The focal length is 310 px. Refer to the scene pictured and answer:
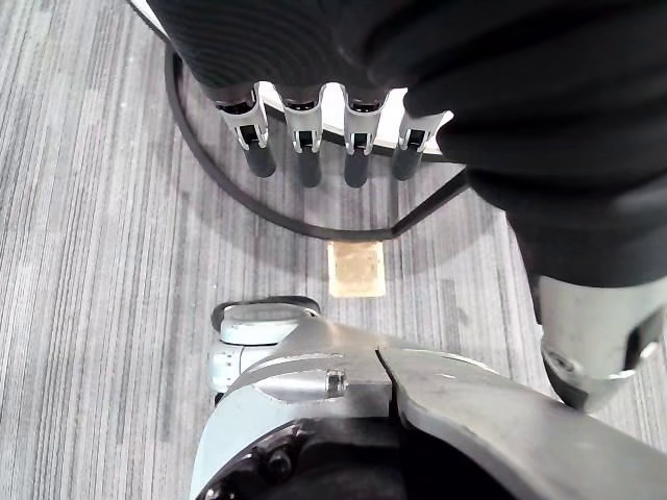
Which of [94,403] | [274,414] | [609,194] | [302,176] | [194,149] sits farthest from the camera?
[194,149]

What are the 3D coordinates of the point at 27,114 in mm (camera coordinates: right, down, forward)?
(-564, -262, 557)

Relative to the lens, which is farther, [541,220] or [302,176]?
[302,176]

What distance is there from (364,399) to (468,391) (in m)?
0.03

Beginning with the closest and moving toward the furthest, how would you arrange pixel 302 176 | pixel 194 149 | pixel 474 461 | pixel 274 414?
pixel 474 461, pixel 274 414, pixel 302 176, pixel 194 149

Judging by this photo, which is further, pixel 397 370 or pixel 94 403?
pixel 94 403

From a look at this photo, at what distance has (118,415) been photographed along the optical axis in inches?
19.52

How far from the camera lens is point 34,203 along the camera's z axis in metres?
0.53

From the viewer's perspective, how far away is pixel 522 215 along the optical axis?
0.206ft

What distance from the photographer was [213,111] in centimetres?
61.4

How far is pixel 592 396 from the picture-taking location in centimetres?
8.7

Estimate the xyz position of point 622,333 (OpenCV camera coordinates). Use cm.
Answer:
(6.3, 1.7, 7.0)

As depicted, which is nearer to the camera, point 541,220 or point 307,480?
point 541,220

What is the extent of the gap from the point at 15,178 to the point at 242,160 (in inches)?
14.94

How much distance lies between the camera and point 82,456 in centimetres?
47.7

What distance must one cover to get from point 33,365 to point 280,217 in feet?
1.49

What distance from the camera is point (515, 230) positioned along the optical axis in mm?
69

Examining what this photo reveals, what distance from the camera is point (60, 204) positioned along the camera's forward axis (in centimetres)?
53.9

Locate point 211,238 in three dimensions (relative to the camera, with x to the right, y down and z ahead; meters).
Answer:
(-0.237, -0.040, 0.571)

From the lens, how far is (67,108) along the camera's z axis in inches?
22.48

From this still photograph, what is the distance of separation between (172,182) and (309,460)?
608mm

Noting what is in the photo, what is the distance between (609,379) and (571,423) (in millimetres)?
17

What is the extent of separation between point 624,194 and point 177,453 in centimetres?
63.1
